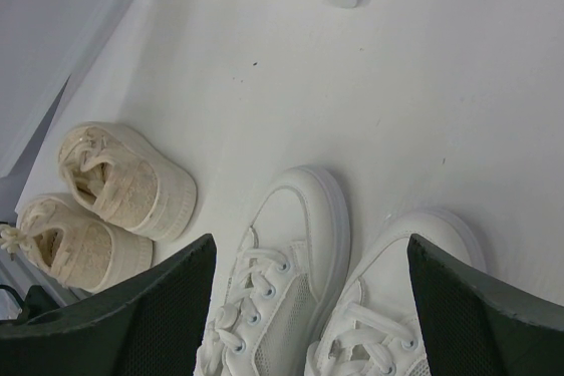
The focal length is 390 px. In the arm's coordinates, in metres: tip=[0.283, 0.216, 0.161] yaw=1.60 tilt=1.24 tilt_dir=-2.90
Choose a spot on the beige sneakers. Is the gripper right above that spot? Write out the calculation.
Beige sneakers: at (106, 199)
Going straight down, the gripper lands at: (426, 275)
Error right in the image ≈ -0.267 m
Error up in the image ≈ 0.079 m
Image right, in the arm's axes = (cos(yaw), sin(yaw)) = (cos(1.60), sin(1.60)) = (-0.029, 1.000)
Image up, in the arm's axes = (-sin(yaw), cos(yaw)) = (-1.000, -0.029)
Move = error right × image right + error up × image up = -0.267 × (-0.029, 1.000) + 0.079 × (-1.000, -0.029) = (-0.071, -0.269) m
New position = tip + move = (0.283, 0.216) + (-0.071, -0.269) = (0.212, -0.053) m
Length of the move = √((-0.071)² + (-0.269)²) = 0.278 m
Lined up (within 0.02 m)? 0.278 ≥ 0.02, so no
